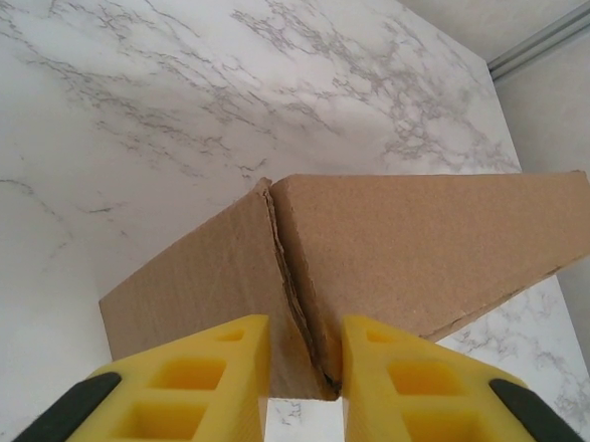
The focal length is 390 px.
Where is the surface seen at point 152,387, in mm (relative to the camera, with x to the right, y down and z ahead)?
(-23, 27, 64)

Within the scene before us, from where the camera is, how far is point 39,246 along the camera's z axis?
0.651ft

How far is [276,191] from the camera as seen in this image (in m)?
0.105

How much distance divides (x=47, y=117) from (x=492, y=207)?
236 mm

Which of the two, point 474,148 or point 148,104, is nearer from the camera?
point 148,104

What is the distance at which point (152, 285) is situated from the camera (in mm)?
158

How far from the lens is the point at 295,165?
12.89 inches

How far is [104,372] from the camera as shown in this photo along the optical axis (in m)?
0.066

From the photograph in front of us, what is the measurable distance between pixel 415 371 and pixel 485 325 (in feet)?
1.374

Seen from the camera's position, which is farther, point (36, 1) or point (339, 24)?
point (339, 24)

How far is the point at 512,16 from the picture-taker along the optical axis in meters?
0.647

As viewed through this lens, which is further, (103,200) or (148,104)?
(148,104)

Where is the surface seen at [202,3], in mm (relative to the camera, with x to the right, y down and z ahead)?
(-76, -179, 319)

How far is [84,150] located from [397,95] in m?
0.364

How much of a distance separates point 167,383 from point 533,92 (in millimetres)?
838

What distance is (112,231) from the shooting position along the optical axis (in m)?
0.222

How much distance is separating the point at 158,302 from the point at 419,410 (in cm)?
12.2

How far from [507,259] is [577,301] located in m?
0.608

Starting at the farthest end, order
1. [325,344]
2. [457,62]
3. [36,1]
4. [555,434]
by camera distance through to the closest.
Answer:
[457,62]
[36,1]
[325,344]
[555,434]

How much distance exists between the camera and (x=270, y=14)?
369mm

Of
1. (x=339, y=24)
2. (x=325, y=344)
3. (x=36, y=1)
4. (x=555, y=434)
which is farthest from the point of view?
(x=339, y=24)

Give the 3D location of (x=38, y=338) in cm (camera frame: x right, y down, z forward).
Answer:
(-12.1, 5.5, 18.7)

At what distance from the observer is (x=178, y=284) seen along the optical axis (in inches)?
5.61
